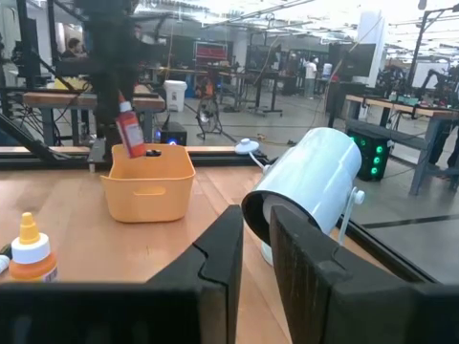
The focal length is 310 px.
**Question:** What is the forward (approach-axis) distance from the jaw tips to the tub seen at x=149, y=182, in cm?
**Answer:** 32 cm

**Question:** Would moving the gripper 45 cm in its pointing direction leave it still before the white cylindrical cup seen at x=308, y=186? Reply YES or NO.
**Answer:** NO

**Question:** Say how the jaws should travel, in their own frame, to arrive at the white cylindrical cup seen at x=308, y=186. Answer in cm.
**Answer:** Right 8 cm / down 8 cm / forward 22 cm

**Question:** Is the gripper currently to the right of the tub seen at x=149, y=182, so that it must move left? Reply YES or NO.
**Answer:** YES

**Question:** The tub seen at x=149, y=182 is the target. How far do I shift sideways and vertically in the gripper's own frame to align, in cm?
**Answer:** Left 12 cm / down 12 cm

